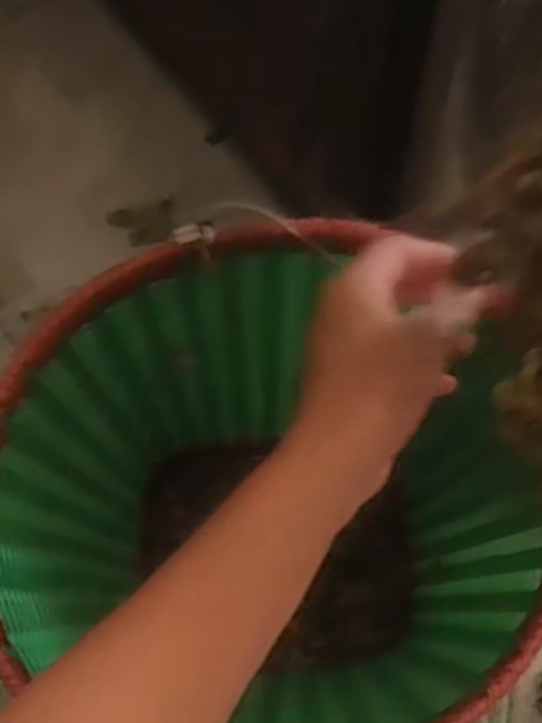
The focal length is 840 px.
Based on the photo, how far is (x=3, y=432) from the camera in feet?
1.60

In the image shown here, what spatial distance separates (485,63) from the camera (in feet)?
2.71

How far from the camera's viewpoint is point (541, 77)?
81.6cm

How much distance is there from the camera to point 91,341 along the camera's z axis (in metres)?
0.56

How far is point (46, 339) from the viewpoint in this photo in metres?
0.49

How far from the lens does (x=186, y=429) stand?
2.252ft

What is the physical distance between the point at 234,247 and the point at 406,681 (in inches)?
11.83

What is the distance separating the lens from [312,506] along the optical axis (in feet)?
1.02

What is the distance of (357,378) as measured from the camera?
333 mm

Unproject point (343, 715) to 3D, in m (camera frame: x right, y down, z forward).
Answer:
(0.046, 0.225, 0.507)

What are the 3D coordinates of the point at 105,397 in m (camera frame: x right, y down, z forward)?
(-0.121, 0.029, 0.621)

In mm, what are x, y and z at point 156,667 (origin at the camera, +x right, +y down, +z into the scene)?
(-38, 103, 270)

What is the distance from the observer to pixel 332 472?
31.8 cm

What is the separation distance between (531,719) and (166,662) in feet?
1.76
